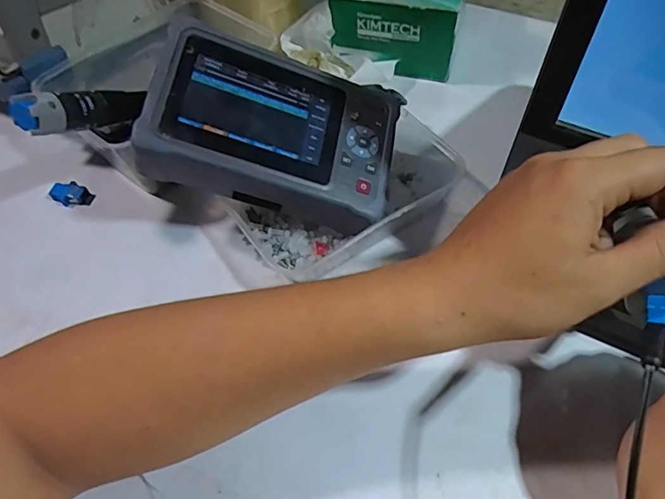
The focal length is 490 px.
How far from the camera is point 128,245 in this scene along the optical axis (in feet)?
1.343

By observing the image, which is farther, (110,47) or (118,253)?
(110,47)

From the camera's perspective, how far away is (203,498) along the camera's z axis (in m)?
0.286

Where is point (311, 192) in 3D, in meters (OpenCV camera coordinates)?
(-0.013, -0.038, 0.336)

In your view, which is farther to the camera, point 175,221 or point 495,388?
point 175,221

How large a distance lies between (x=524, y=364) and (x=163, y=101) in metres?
0.293

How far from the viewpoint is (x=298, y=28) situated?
506 millimetres

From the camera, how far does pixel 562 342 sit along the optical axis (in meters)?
0.330

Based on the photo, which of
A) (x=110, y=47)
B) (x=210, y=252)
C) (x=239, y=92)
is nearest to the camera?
(x=239, y=92)

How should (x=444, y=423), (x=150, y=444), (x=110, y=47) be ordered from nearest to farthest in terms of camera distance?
(x=150, y=444)
(x=444, y=423)
(x=110, y=47)

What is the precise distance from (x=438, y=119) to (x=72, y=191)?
1.075ft

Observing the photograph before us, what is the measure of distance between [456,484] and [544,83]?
0.230 meters

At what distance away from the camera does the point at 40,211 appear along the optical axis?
42.5 cm

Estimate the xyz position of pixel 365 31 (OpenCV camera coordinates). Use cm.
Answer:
(3.2, -20.2, 47.2)

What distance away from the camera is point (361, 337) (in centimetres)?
22.5

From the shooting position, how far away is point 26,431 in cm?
23.0

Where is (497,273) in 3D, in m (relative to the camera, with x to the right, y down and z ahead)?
(0.073, 0.011, 0.214)

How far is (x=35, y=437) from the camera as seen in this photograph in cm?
22.9

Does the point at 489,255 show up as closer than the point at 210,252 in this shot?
Yes

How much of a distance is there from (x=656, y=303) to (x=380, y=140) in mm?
212

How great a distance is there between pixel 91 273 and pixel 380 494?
0.940 ft

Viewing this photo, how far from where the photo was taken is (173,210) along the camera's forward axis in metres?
0.419

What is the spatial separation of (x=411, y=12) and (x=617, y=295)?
334 millimetres
